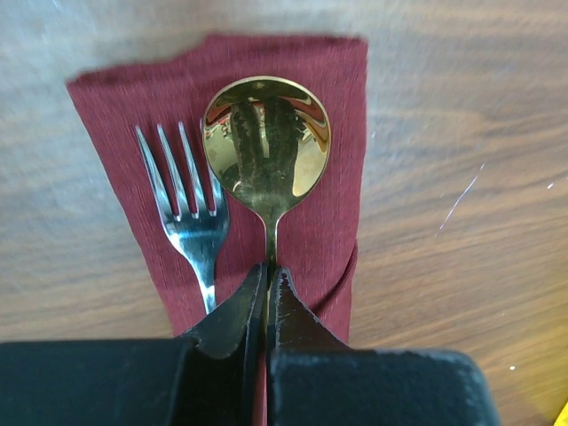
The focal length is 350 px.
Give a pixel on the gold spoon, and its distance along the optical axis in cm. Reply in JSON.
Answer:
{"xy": [266, 146], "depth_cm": 11.2}

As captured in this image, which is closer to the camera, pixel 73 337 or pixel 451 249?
pixel 73 337

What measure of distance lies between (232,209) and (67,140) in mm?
66

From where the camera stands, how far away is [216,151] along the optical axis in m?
0.11

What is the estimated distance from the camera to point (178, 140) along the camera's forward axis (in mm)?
117

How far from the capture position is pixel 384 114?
15.1 centimetres

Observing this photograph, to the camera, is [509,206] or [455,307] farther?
[455,307]

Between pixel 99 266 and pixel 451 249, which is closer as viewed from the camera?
pixel 99 266

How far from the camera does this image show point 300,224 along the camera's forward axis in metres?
0.14

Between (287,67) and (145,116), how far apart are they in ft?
0.16

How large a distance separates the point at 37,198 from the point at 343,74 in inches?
4.97

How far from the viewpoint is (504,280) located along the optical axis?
22.6cm

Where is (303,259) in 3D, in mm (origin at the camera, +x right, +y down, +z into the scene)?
(6, 19, 152)

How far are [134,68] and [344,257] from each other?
4.42 inches

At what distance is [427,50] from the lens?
0.14 meters

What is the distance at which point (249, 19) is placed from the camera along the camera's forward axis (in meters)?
0.12

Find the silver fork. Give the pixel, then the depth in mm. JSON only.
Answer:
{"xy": [191, 213], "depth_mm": 131}

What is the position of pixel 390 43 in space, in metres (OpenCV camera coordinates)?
(0.040, -0.068, 0.137)

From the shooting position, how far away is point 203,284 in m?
0.15
